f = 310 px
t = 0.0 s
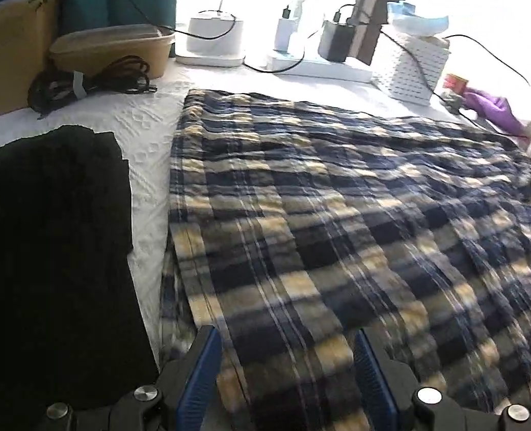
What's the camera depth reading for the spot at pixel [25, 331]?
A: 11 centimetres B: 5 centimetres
A: 11 centimetres
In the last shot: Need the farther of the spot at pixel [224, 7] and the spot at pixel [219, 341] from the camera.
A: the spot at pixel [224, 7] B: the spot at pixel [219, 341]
A: the spot at pixel [224, 7]
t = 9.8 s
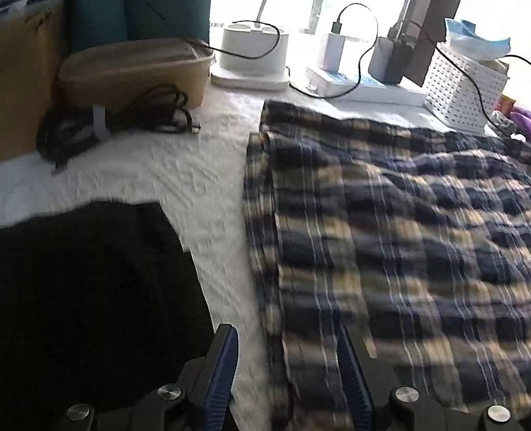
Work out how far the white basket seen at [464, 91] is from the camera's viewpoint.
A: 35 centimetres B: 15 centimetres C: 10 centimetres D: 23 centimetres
A: 35 centimetres
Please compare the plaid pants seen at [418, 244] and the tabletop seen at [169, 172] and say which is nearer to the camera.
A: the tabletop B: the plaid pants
B: the plaid pants
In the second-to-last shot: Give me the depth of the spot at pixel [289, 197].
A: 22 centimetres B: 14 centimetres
A: 22 centimetres
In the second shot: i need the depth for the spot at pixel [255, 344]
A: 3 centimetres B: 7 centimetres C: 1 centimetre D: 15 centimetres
D: 15 centimetres
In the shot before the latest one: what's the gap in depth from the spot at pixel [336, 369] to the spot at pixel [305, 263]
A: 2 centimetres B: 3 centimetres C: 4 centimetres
C: 4 centimetres
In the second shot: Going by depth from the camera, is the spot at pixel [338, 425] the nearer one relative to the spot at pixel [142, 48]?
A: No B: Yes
B: Yes
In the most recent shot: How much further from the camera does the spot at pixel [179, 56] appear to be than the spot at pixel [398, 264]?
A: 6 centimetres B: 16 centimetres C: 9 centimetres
C: 9 centimetres
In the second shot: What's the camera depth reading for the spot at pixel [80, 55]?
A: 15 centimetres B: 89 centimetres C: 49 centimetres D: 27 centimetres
D: 27 centimetres
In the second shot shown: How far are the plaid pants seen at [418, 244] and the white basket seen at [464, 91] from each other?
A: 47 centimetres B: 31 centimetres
B: 31 centimetres
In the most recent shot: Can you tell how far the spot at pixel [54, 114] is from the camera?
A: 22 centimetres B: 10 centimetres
A: 22 centimetres
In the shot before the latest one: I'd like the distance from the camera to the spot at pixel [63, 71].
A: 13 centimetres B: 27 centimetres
B: 27 centimetres
